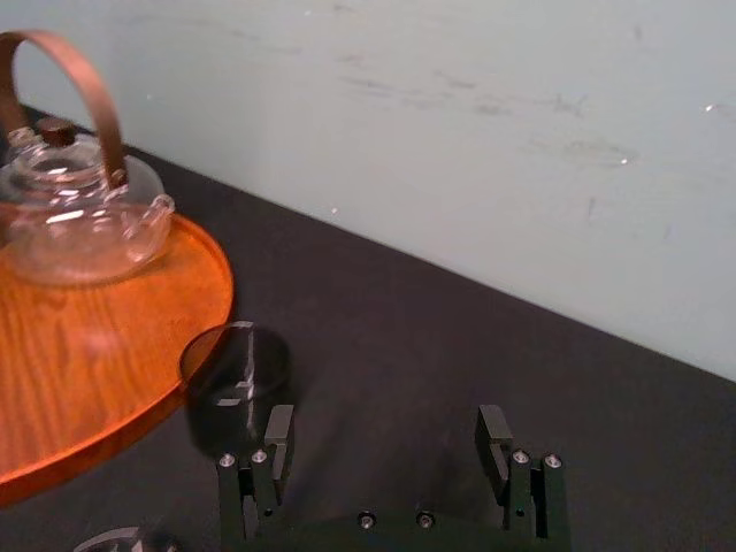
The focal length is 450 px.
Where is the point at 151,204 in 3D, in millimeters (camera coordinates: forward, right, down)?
(385, -187, -67)

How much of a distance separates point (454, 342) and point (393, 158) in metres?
0.201

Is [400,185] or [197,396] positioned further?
[400,185]

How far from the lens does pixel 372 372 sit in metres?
0.353

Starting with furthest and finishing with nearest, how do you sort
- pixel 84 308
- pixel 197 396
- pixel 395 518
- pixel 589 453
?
pixel 84 308
pixel 589 453
pixel 197 396
pixel 395 518

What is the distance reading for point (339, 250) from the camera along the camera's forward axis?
1.608 feet

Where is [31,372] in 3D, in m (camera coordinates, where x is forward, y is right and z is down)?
(0.307, -0.232, 0.061)

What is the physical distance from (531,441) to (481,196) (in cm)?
23.4

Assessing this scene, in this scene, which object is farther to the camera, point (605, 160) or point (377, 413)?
point (605, 160)

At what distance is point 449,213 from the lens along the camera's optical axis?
0.468 metres

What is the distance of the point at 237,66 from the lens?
0.506 m

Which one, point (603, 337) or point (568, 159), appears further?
point (603, 337)

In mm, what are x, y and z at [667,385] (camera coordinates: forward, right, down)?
(383, 254, 88)

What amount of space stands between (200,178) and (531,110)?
413 mm

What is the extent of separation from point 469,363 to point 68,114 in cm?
71.7

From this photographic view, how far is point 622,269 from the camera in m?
0.413

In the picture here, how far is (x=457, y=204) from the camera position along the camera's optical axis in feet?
1.508

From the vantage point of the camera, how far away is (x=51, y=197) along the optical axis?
347 mm

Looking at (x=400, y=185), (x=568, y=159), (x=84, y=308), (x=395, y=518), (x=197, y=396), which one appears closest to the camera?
(x=395, y=518)

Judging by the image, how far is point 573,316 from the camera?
0.457 meters

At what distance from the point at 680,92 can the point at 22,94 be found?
0.911 metres

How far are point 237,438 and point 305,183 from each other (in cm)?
34.5

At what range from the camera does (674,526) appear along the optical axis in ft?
0.919
